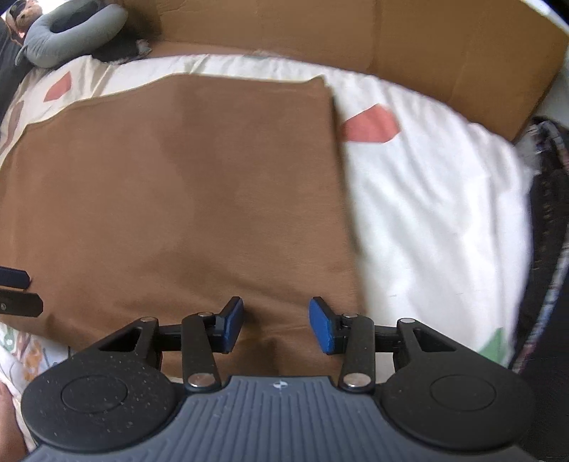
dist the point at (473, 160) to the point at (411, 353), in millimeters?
255 millimeters
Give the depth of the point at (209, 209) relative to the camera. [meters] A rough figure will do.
0.20 meters
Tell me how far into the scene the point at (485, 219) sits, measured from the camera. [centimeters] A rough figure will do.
19 centimeters
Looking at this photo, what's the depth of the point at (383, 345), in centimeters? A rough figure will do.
9 centimeters
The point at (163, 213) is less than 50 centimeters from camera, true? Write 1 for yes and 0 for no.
1
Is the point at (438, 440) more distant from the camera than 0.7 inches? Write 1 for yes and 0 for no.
1
